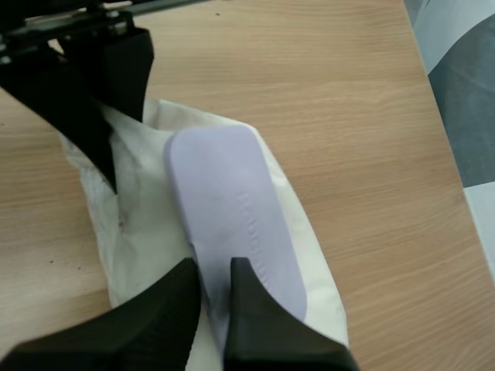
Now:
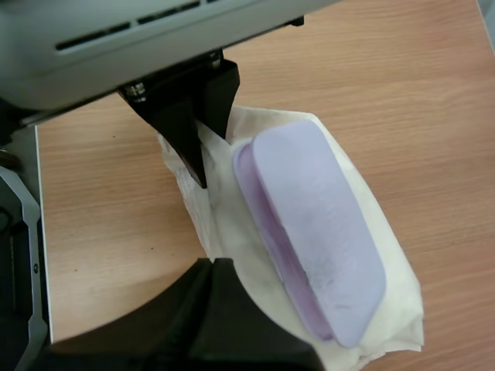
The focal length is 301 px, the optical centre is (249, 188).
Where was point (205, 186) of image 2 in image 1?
[114, 188]
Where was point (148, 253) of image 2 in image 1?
[47, 268]
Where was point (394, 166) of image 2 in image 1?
[331, 166]
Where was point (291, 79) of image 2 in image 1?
[225, 70]
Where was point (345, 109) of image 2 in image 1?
[282, 105]
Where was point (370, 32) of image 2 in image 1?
[308, 28]
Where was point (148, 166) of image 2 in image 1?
[50, 162]
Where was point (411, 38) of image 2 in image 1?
[347, 38]
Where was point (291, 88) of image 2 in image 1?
[225, 80]
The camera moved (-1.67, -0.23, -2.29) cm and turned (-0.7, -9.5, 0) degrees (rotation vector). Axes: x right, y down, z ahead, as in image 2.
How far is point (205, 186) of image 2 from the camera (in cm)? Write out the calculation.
In image 1: (114, 188)
Lens distortion: small
Corrected for the turn = (114, 188) rotated by (0.7, 9.5, 0) degrees = (170, 184)
Parallax in x = 170 − 205 = -35 px
Pixels from centre = 170 − 249 = -79 px
Depth = (focal length × move right − pixels from centre × move ahead) / parallax = (301 × (-1.67) − (-79) × (-2.29)) / (-35) = (-502.67 − 180.91) / (-35) = -683.58 / (-35) = 19.5 cm
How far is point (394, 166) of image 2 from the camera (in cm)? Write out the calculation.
In image 1: (331, 166)
Lens distortion: small
Corrected for the turn = (331, 166) rotated by (0.7, 9.5, 0) degrees = (388, 161)
Parallax in x = 388 − 394 = -6 px, too small to triangulate
Depth ≈ 27.2 cm
